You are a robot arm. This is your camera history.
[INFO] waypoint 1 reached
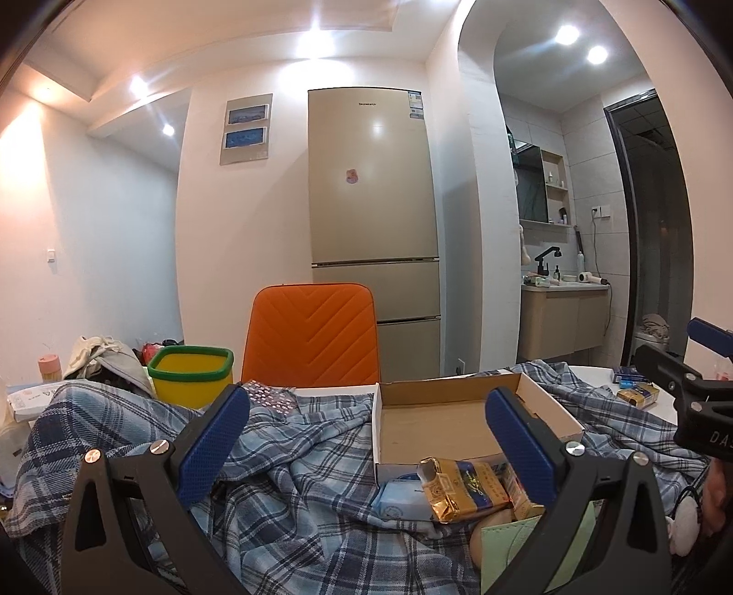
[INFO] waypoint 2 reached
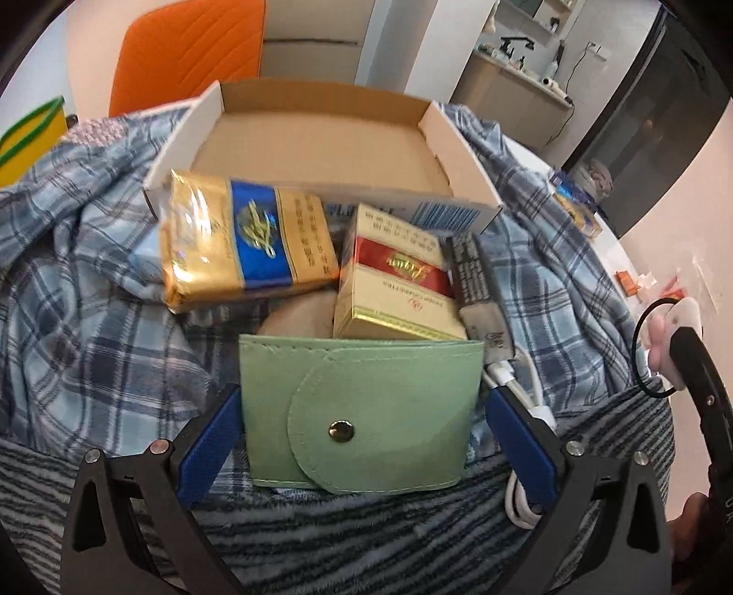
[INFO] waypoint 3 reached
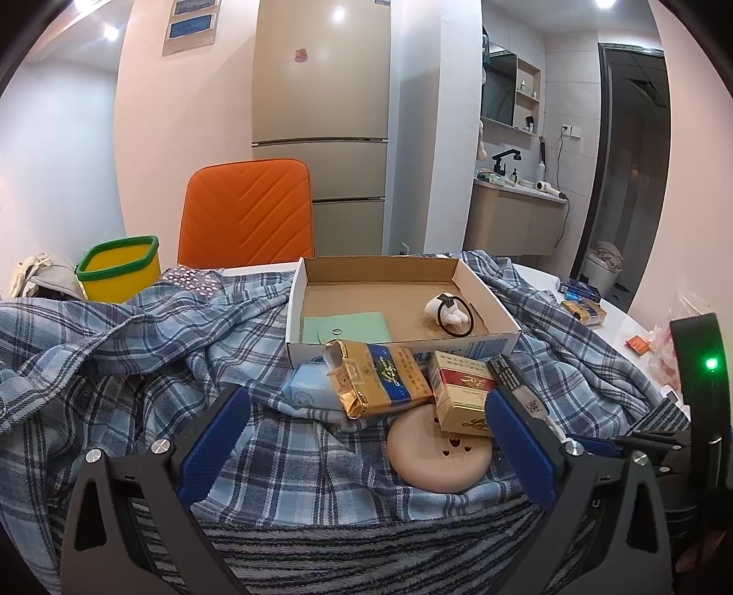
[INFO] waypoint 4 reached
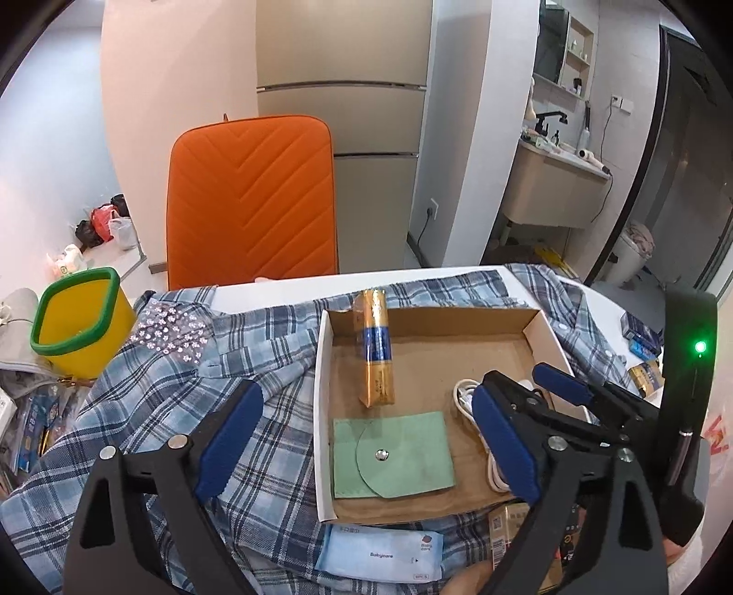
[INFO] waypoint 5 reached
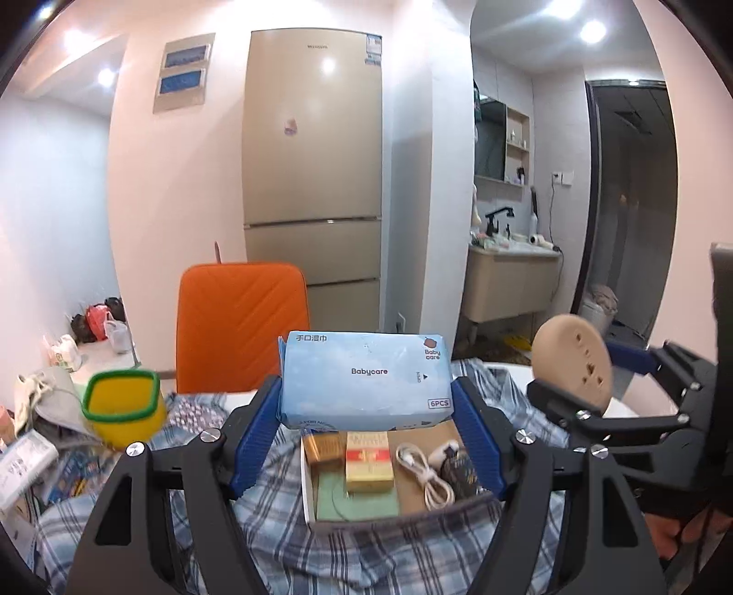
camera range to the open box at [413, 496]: 11.1 inches
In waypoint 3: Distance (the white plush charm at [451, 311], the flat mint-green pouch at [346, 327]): 5.0 inches
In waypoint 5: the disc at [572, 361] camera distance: 5.6 inches
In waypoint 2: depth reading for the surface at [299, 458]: 3.7 inches
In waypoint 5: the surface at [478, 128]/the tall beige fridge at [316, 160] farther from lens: the surface at [478, 128]
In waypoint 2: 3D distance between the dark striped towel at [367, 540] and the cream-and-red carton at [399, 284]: 4.3 inches
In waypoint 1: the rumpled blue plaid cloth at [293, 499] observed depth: 7.9 inches
